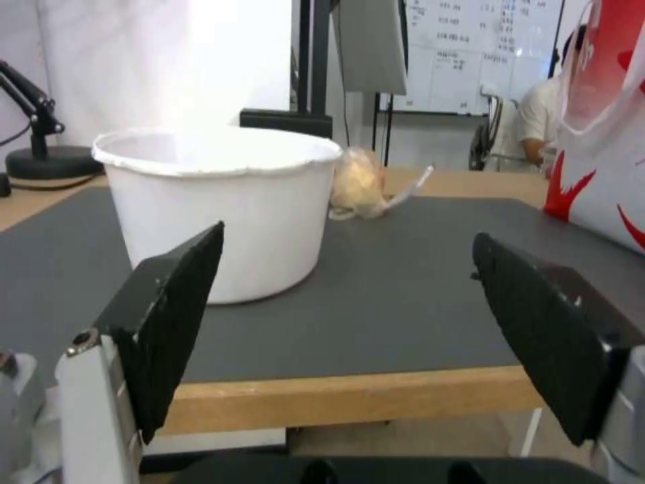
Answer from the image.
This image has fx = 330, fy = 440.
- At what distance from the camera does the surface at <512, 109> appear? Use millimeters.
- That's 2249 millimeters.
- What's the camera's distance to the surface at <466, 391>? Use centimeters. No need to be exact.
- 24 centimeters.
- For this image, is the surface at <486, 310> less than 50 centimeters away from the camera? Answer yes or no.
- Yes.
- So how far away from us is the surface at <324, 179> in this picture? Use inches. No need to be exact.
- Approximately 12 inches.
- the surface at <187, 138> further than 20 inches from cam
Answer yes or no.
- No.
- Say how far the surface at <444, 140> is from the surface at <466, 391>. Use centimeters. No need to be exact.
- Best guess: 333 centimeters.
